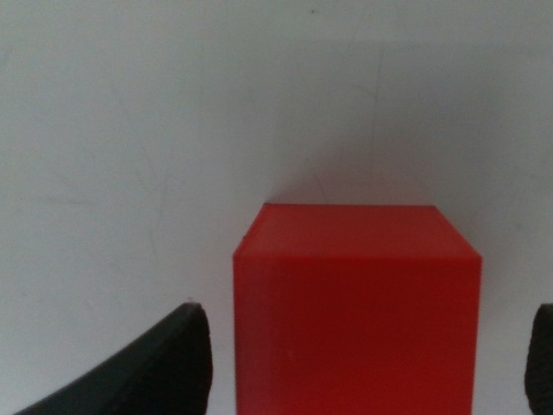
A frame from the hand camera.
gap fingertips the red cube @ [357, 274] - 2.1 cm
